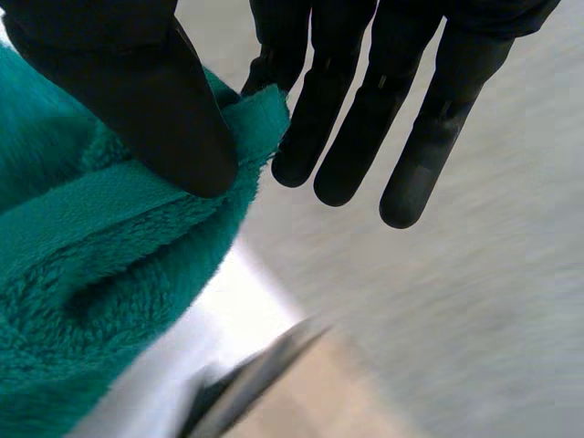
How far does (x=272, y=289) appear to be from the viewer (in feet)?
2.021

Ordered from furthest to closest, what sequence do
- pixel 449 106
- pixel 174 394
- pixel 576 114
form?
pixel 576 114
pixel 174 394
pixel 449 106

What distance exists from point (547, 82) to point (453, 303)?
337 mm

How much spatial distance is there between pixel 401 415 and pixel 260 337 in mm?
308

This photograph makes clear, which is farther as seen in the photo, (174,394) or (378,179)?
(378,179)

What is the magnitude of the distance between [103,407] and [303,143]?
0.263 meters

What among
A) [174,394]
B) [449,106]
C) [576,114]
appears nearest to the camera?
[449,106]

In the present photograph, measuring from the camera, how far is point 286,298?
0.616 metres

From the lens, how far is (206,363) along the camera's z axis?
15.09 inches

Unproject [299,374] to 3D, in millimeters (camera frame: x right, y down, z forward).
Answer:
(7, 106, 240)

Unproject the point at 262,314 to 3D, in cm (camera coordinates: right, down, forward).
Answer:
(-4.1, 15.4, 56.4)

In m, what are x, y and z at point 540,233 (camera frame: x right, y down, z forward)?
(0.359, 0.024, 0.508)

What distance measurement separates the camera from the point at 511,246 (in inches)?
20.57

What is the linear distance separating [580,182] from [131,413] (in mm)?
594

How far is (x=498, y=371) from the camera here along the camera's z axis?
0.564 m

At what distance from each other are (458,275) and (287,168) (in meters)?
0.503

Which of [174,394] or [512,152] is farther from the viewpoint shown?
[512,152]

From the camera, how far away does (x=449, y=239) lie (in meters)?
0.542

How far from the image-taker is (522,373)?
556 millimetres

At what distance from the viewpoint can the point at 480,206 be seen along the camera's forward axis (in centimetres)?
52.1

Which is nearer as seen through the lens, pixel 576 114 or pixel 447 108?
pixel 447 108

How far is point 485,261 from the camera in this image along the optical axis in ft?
1.758

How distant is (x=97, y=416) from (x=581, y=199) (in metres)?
0.611
